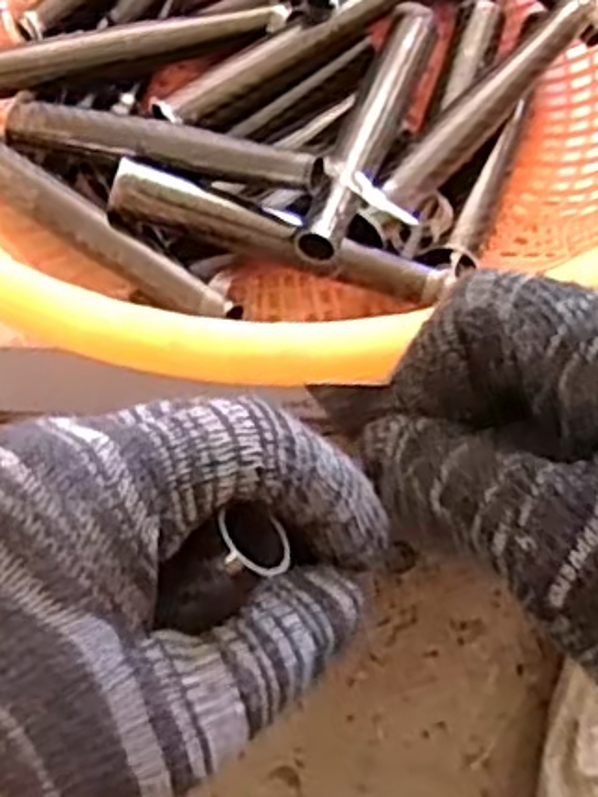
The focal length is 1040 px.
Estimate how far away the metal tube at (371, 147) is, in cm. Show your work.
Edges: (414, 3), (321, 260)
Actual size: about 11.7 cm
Apparent size = sqrt((414 - 321)^2 + (260 - 3)^2) = 273 px
Distance from the camera = focal length * actual size / apparent size = 1040 * 11.7 / 273 = 44.6 cm
